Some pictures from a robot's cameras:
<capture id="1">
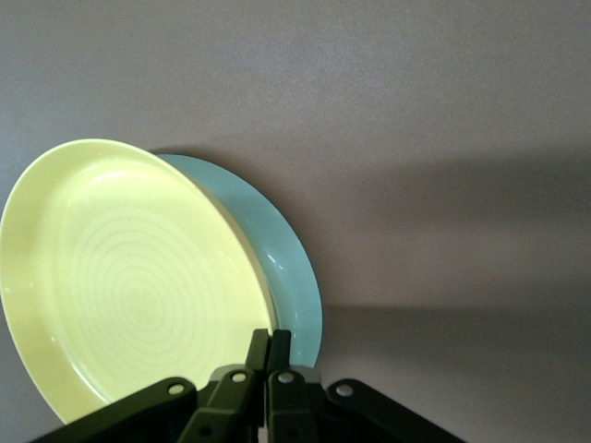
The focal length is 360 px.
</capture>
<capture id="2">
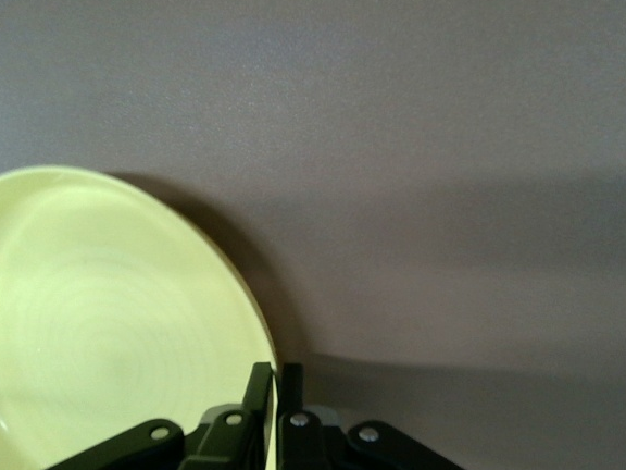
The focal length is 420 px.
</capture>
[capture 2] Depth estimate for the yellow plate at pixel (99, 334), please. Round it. about 7 inches
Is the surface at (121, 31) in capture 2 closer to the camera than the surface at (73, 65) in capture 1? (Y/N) Y
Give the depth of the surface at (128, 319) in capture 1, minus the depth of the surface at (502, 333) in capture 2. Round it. 3 inches
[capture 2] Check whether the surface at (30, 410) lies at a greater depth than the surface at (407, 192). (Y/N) Y
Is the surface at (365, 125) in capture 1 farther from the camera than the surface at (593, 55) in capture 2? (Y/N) Y
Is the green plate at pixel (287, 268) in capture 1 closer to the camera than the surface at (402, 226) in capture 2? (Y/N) N
